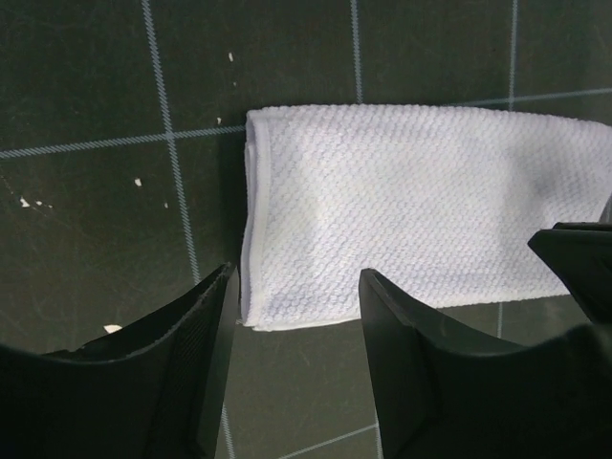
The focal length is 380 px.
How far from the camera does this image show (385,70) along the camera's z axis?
8.36 inches

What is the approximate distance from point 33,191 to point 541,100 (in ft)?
1.001

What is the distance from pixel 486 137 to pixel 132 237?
0.687 ft

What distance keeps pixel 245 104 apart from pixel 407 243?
0.404 ft

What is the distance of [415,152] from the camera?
0.213 metres

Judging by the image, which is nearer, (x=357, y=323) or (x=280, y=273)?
(x=280, y=273)

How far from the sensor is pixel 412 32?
0.212 meters

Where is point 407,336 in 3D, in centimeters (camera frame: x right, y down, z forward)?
(2.3, 2.4, 8.4)

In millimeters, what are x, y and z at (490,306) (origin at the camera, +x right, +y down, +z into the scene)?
(138, 56, 281)

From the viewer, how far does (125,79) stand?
174 millimetres

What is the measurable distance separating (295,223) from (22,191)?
130 millimetres

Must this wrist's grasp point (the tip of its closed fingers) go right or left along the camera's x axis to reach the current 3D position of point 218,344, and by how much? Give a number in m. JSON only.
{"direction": "left", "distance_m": 0.024}

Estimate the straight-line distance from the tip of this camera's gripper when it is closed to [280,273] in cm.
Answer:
5.7

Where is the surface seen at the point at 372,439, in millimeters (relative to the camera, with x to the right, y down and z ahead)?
(48, 153, 275)

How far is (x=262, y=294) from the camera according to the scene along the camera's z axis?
20.2cm

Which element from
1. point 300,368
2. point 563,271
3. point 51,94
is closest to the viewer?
point 51,94

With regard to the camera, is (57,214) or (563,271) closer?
(57,214)

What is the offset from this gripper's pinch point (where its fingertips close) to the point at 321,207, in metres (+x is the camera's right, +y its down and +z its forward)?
(0.011, -0.032, 0.054)

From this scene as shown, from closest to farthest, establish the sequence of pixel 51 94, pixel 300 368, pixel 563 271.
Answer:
pixel 51 94
pixel 563 271
pixel 300 368

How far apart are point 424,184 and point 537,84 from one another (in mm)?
113

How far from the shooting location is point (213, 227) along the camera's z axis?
20.3cm

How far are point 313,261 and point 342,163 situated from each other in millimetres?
56

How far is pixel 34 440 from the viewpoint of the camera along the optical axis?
1.67 inches

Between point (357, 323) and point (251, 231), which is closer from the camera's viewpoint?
point (251, 231)

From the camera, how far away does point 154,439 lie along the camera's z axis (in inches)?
2.78

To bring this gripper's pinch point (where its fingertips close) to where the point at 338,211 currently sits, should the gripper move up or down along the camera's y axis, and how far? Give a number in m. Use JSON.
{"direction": "up", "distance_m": 0.029}

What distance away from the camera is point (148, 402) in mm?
64
